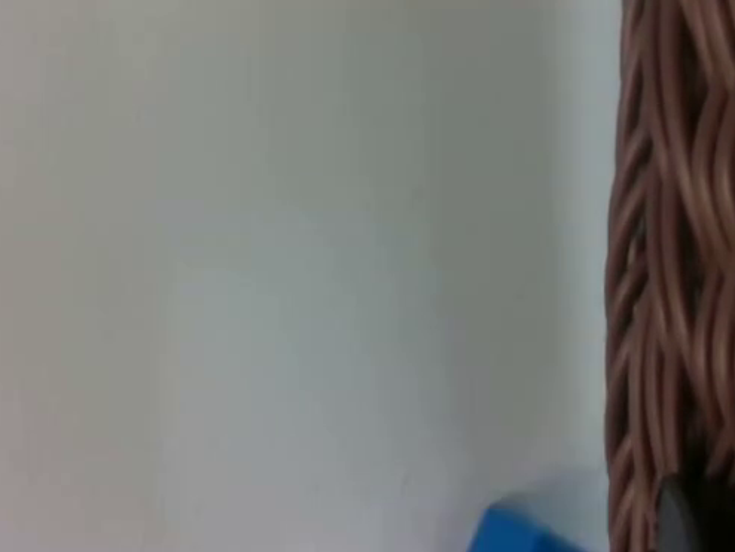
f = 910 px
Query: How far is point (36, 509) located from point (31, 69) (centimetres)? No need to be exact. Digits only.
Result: 11
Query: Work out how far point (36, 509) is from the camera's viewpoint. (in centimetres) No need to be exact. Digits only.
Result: 23
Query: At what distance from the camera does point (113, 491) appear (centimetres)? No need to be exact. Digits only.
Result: 24
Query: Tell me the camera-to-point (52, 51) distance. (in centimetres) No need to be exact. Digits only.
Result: 23
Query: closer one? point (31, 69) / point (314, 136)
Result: point (31, 69)
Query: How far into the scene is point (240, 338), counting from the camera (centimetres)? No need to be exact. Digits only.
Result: 26
